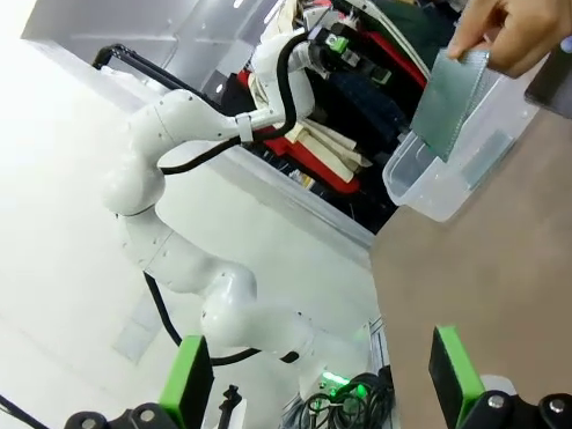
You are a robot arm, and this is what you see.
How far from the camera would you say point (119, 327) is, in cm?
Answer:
From the lens, point (119, 327) is about 234.9cm away.
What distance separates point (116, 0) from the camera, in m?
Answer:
In this image, the depth of point (116, 0) is roughly 2.421m.
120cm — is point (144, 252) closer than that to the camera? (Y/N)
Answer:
Y
